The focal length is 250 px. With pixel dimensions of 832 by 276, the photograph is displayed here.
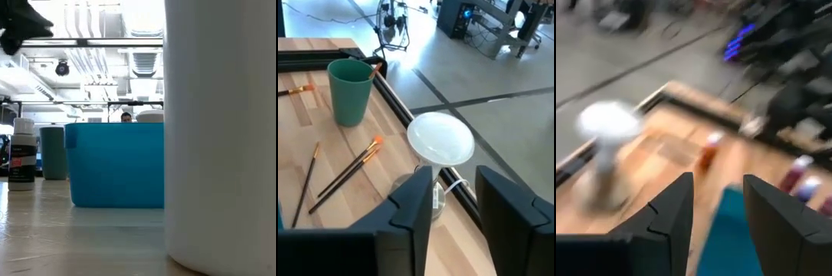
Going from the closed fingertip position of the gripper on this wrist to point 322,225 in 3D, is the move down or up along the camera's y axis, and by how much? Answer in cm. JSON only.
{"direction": "down", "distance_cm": 11.4}

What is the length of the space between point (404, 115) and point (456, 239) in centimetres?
30.4

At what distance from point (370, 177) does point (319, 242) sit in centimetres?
43.9

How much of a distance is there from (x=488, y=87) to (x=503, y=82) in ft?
1.03

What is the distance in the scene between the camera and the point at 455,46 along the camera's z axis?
10.893ft

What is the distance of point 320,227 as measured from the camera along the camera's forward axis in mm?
382

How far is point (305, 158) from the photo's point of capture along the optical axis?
0.47 metres

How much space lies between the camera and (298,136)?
1.641 ft

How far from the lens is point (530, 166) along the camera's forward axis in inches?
74.18

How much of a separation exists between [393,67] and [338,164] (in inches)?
87.15

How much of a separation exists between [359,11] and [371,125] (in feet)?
10.90

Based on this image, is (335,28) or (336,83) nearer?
(336,83)

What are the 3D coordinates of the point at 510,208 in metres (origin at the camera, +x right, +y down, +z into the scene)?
(0.027, 0.020, 0.068)

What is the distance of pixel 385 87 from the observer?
0.66 metres

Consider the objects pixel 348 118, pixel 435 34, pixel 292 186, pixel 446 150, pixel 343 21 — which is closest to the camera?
pixel 446 150

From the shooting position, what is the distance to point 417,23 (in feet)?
11.86

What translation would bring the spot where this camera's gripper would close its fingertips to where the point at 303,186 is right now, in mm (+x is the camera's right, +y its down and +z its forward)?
(-204, 62, 316)

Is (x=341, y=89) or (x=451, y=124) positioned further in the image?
(x=341, y=89)

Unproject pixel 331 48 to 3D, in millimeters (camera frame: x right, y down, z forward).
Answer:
(-252, -270, 771)

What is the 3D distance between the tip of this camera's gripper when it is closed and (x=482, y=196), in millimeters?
17

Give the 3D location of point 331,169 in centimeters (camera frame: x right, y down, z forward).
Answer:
(-15.1, 5.6, 46.1)

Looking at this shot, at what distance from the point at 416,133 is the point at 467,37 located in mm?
3580

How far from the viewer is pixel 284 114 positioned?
53.5 cm

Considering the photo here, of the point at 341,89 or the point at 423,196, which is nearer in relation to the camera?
the point at 423,196

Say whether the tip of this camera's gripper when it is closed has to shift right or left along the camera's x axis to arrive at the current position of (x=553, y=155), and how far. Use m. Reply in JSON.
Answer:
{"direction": "right", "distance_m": 1.153}

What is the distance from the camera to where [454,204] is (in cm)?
46.0

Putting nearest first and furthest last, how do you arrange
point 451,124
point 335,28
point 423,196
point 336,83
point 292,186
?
1. point 423,196
2. point 451,124
3. point 292,186
4. point 336,83
5. point 335,28
